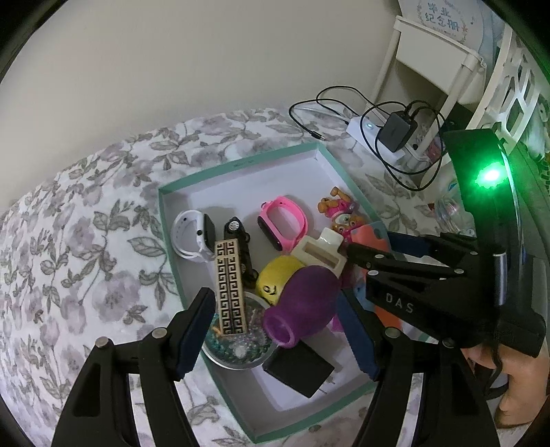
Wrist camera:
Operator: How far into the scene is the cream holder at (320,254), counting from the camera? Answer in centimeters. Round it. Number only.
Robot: 20
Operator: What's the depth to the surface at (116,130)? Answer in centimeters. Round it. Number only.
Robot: 30
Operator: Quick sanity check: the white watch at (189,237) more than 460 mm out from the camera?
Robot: No
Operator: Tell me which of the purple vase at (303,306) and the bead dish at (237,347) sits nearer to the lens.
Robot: purple vase
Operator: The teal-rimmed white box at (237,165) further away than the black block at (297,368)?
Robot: Yes
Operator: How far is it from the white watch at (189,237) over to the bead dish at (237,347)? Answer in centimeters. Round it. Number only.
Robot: 13
